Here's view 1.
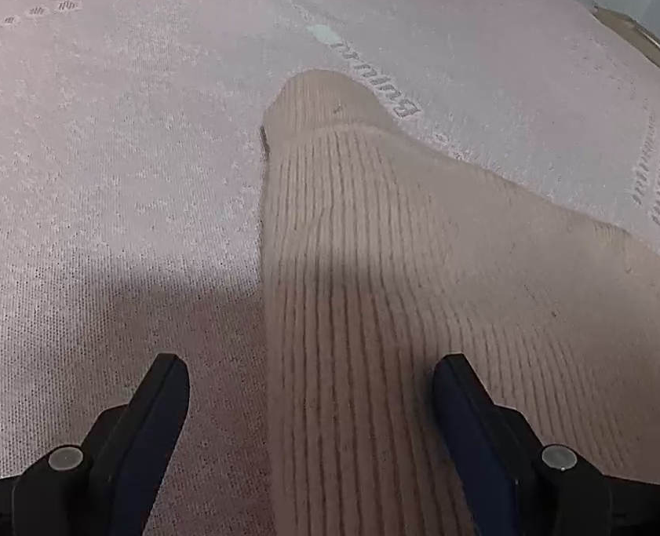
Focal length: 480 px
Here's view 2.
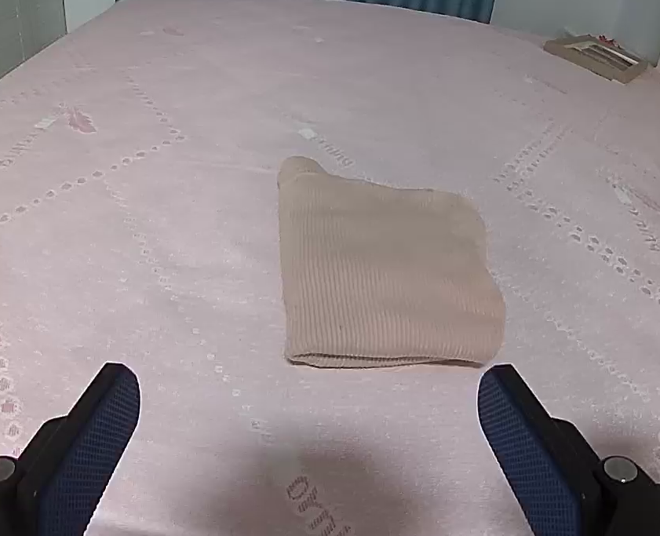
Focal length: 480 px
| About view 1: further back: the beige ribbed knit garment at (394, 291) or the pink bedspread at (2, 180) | The pink bedspread |
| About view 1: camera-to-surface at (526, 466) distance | 8 cm |
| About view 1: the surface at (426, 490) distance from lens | 10 cm |
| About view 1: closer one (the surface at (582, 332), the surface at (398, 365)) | The surface at (398, 365) |
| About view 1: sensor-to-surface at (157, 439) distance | 9 cm |
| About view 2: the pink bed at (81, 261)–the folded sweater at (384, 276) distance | 32 cm |
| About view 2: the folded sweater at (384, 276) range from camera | 43 cm |
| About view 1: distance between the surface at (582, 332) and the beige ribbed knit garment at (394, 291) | 7 cm |
